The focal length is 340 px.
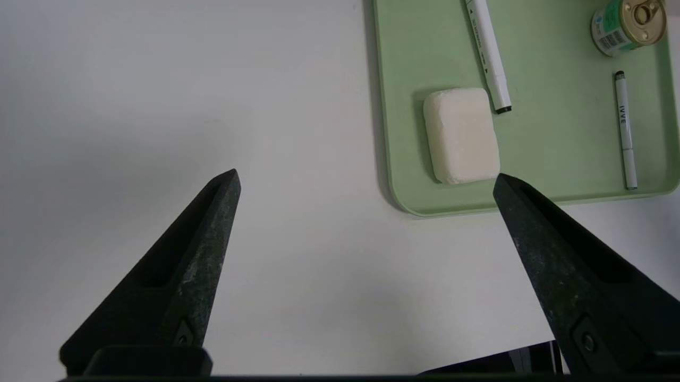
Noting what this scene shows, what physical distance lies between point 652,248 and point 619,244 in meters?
0.05

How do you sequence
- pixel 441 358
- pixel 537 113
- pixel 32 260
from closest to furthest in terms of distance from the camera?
pixel 32 260
pixel 441 358
pixel 537 113

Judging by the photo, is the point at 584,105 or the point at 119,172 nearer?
the point at 119,172

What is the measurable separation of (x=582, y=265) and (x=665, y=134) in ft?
1.60

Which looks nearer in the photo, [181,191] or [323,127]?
[181,191]

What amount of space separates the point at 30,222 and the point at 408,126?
12.03 inches

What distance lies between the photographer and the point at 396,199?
1.003 ft

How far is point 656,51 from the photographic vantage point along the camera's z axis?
419 mm

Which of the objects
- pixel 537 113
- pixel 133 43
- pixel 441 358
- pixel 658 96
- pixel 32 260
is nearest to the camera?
pixel 32 260

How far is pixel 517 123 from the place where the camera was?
35.6 centimetres

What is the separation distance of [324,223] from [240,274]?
0.08 m

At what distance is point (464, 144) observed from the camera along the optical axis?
12.00 inches

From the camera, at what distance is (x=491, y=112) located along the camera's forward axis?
1.136 ft

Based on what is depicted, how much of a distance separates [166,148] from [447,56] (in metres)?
0.27

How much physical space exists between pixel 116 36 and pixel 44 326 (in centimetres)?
21.8

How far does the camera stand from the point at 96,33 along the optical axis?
257 mm

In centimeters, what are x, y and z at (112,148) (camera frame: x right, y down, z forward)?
(-17.1, -3.4, 25.5)

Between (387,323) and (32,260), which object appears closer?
(32,260)

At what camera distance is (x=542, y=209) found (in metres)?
0.10

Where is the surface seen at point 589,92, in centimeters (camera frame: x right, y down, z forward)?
(28.6, -11.6, 38.6)

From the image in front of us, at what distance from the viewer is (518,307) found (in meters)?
0.34

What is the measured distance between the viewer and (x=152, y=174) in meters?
0.26

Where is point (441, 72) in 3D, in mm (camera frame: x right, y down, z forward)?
(100, -119, 335)
